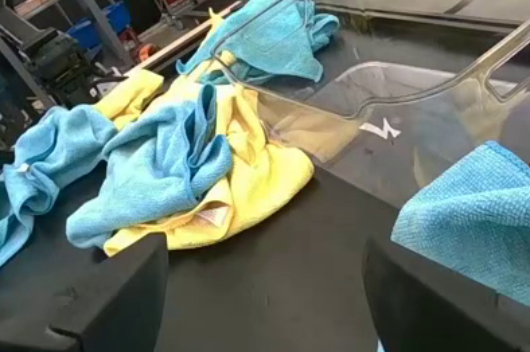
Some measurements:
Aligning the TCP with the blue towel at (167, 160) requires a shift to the left.
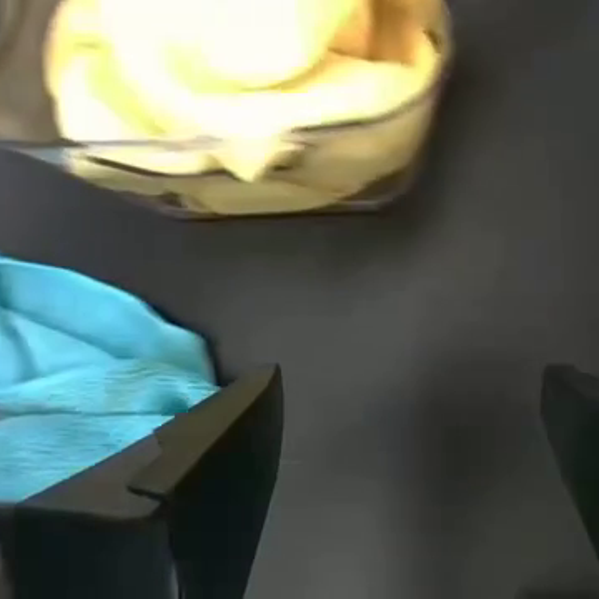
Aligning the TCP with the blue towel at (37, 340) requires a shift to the left.
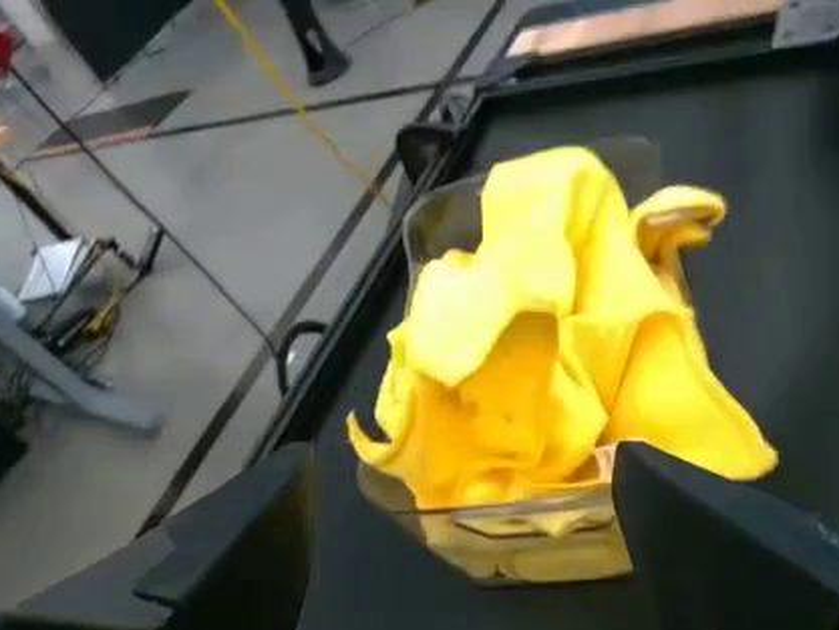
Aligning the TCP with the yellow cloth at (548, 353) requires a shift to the right.
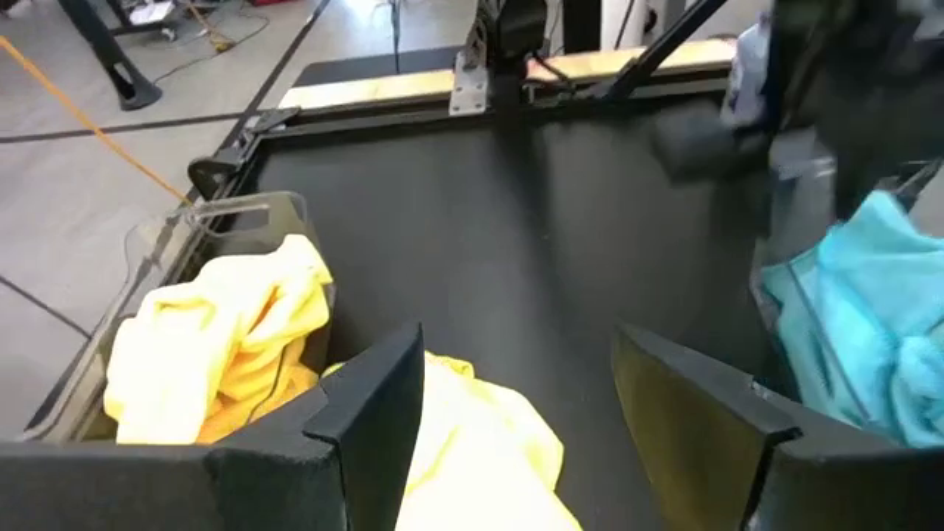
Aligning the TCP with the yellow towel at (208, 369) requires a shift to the left.
